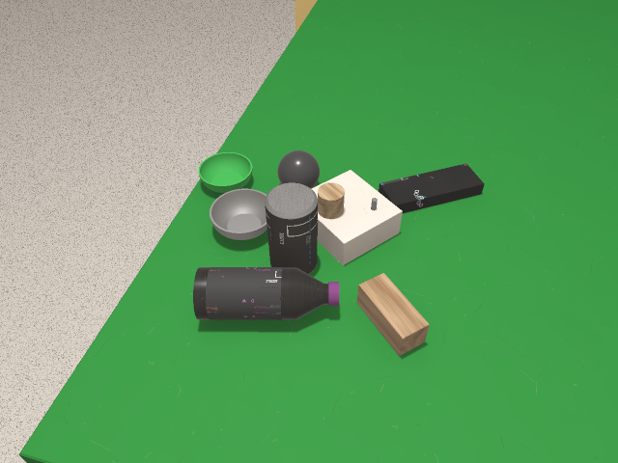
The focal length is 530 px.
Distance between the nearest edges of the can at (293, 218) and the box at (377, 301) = 3 inches
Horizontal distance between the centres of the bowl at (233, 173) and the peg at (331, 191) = 8 inches
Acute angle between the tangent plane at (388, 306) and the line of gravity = 90 deg
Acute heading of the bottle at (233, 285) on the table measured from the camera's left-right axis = 1 deg
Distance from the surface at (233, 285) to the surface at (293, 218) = 4 inches
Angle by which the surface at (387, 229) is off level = 90 deg
